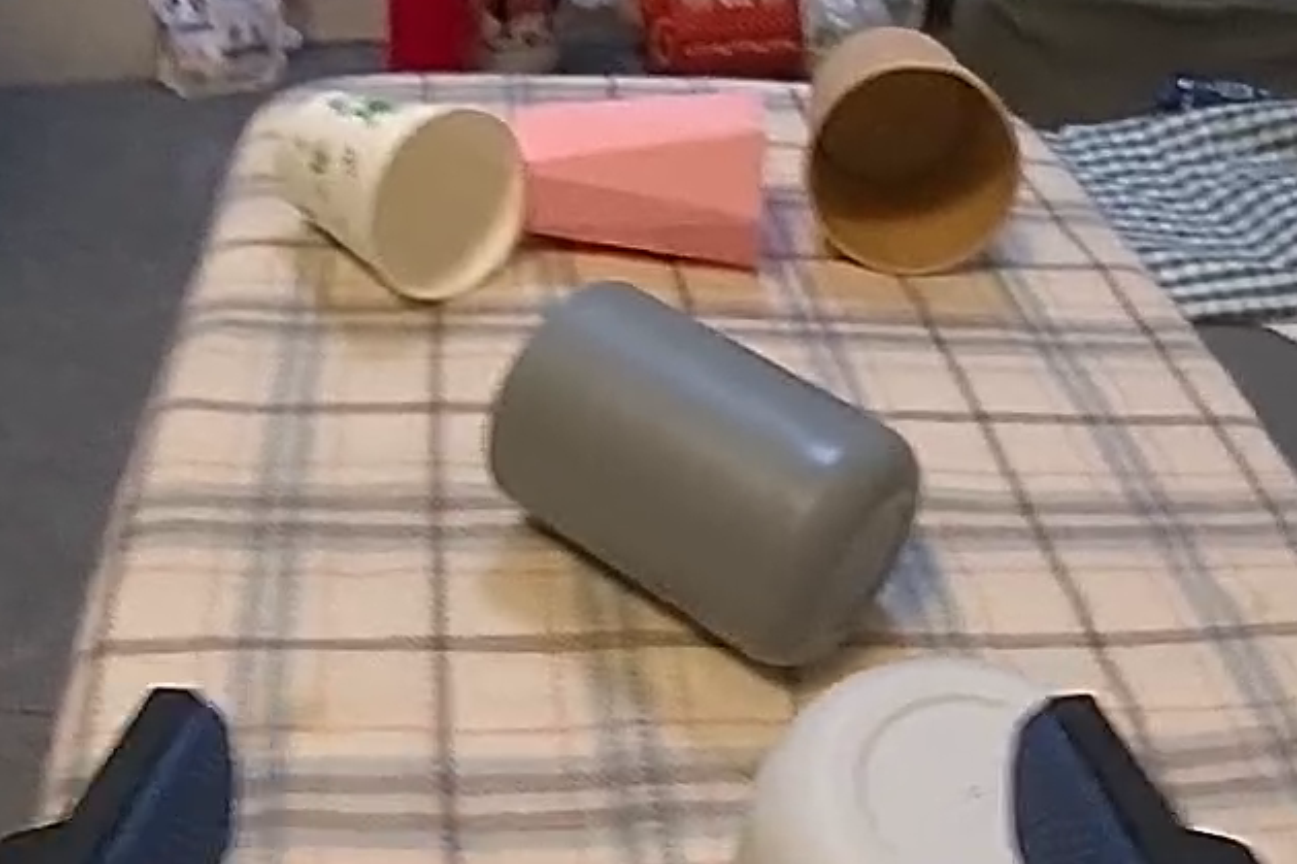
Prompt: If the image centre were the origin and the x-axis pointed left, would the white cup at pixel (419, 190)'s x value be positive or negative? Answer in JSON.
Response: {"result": "positive"}

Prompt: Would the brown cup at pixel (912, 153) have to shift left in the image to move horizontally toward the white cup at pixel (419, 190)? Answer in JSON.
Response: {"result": "yes"}

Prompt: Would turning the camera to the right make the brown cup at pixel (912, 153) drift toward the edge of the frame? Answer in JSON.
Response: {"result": "no"}

